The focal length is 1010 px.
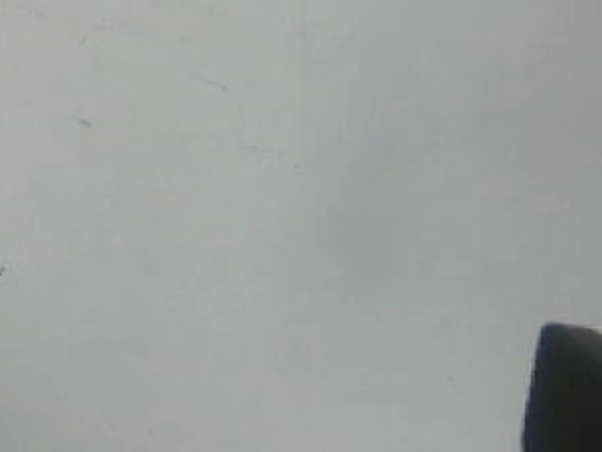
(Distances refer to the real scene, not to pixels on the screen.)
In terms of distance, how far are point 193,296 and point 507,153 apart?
4.35 inches

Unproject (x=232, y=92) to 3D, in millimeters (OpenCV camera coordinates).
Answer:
(-22, -43, 320)

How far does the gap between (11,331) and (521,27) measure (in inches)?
7.46

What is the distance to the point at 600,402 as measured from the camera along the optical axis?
0.338 ft

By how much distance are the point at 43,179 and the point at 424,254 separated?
12.4 centimetres

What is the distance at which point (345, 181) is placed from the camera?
1.067 feet

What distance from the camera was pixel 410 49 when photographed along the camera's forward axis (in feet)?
1.055

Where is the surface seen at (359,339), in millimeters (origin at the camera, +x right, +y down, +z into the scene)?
(19, 36, 332)

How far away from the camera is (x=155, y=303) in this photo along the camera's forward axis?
12.84 inches

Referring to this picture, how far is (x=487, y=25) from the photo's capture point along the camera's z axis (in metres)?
0.322

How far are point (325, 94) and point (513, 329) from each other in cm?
9.7

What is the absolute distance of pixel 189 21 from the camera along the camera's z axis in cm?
31.6

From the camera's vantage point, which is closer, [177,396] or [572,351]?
[572,351]

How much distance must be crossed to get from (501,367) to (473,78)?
3.68 inches

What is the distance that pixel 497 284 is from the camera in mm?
332

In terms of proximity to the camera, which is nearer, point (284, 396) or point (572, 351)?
point (572, 351)

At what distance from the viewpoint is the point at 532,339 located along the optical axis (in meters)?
0.335

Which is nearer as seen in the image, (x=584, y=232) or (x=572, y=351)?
(x=572, y=351)

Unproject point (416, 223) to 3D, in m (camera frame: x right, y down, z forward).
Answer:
(0.037, -0.001, 0.328)

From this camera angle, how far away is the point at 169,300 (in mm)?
326

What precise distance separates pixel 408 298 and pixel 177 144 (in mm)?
89
